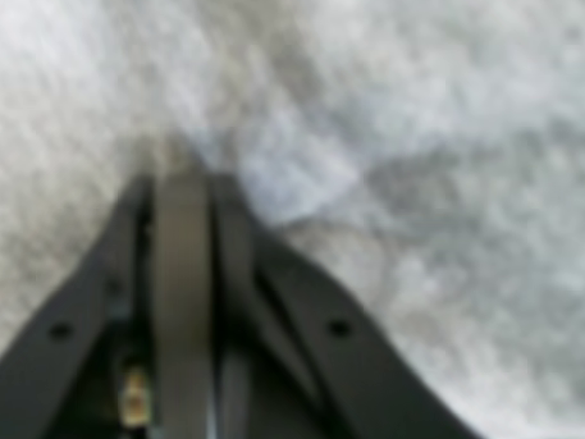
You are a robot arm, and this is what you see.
For the log: distance between the surface at (x=485, y=0) and the shirt fabric at (x=531, y=117), in centimetres?
Answer:
1.8 cm
For the log: distance between the surface at (x=579, y=407) and the surface at (x=508, y=403), in centimetres?
Answer:
0.9 cm
For the log: distance between the surface at (x=571, y=214) and the surface at (x=250, y=384)?
a: 18.5 cm
b: 9.8 cm
c: 5.2 cm
Answer:
c: 5.2 cm
For the log: distance between the surface at (x=12, y=222) and the surface at (x=5, y=35)?
a: 2.0 cm
b: 3.3 cm
Answer:
b: 3.3 cm
Camera-to-shirt fabric at (x=531, y=117) range?
a: 10.6 cm
b: 25.6 cm
c: 6.8 cm
d: 16.5 cm
Answer:
a: 10.6 cm
